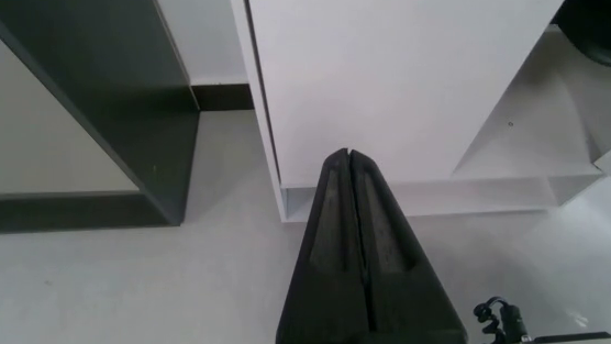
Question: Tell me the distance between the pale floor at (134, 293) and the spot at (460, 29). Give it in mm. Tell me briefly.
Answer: Approximately 539 mm.

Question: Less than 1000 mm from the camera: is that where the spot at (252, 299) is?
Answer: Yes.

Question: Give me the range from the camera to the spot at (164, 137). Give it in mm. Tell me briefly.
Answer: Close to 532 mm.

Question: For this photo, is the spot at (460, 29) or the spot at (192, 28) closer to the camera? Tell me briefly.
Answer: The spot at (460, 29).

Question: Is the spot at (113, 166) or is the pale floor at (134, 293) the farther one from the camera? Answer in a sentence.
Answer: The pale floor at (134, 293) sits farther back.

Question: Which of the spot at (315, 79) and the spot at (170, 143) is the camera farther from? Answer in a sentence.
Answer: The spot at (170, 143) sits farther back.

